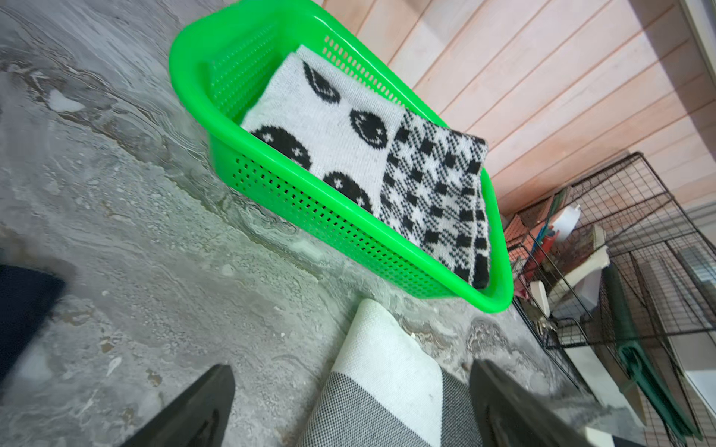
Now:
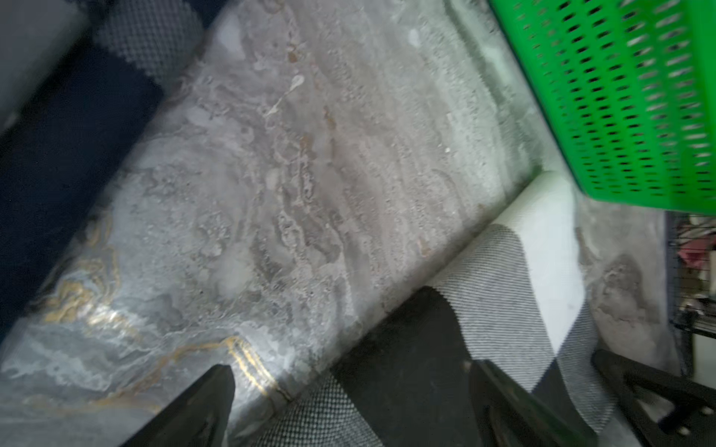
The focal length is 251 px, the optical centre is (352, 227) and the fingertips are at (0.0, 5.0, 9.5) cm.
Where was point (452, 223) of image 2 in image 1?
[306, 393]
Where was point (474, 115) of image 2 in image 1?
[299, 294]
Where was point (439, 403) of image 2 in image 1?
out of view
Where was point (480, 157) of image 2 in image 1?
[315, 321]
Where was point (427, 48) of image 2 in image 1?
[241, 271]
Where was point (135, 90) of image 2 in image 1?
out of view
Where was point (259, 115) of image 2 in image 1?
[71, 418]
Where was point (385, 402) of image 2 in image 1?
out of view
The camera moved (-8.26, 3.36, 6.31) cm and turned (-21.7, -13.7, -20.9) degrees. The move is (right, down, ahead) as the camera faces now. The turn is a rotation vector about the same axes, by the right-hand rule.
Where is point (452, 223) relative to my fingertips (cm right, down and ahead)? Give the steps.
Same point in image 1: (306, 393)
Lens distortion: small
Without the rotation = (306, 393) rotated by (21.7, 13.7, 20.9) degrees = (337, 266)
Shift in x = 337 - 452 = -115 px
Pixels from centre = 337 - 352 = -15 px
Depth = (focal length * move right - pixels from centre * move ahead) / shift = (251 * (-8.26) - (-15) * 6.31) / (-115) = (-2073.26 - (-94.65)) / (-115) = -1978.61 / (-115) = 17.2 cm
Right of the camera = (x - centre x) * depth / focal length = (452 - 352) * 17.2 / 251 = 6.9 cm
Down from the camera = (y - centre y) * depth / focal length = (223 - 227) * 17.2 / 251 = -0.3 cm
Offset = (right, down, depth) - fingertips = (6.9, -0.3, 17.2) - (0.0, 5.0, 9.5) = (6.9, -5.3, 7.7) cm
Between the fingers? no
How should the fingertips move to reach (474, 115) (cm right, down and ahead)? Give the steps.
Same point in image 1: (299, 294)
Lens distortion: small
Without the rotation = (299, 294) rotated by (21.7, 13.7, 20.9) degrees = (357, 187)
Shift in x = 357 - 474 = -117 px
Pixels from centre = 357 - 352 = 5 px
Depth = (focal length * move right - pixels from centre * move ahead) / shift = (251 * (-8.26) - 5 * 6.31) / (-117) = (-2073.26 - 31.55) / (-117) = -2104.81 / (-117) = 18.0 cm
Right of the camera ≈ 8.8 cm
Down from the camera ≈ -7.5 cm
Offset = (right, down, depth) - fingertips = (8.8, -7.5, 18.0) - (0.0, 5.0, 9.5) = (8.8, -12.5, 8.5) cm
Between the fingers? no
